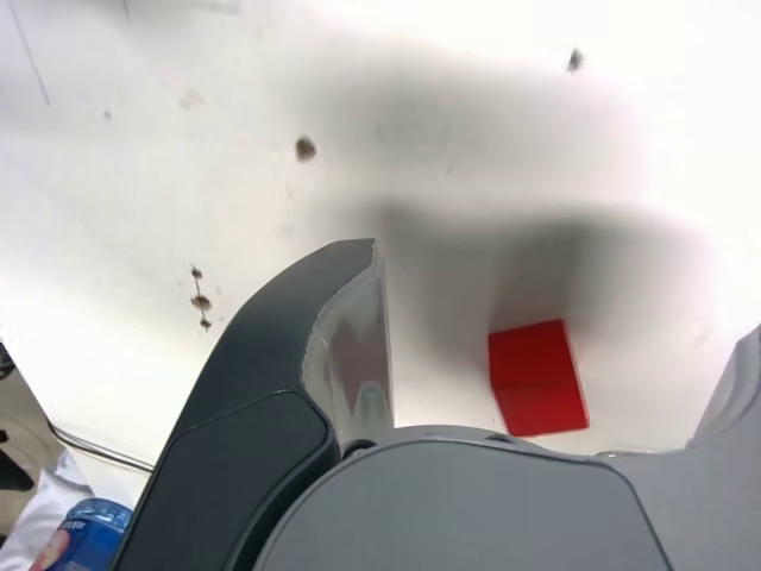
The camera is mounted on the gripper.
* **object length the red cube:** 5.4 centimeters
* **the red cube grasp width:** 3.8 centimeters
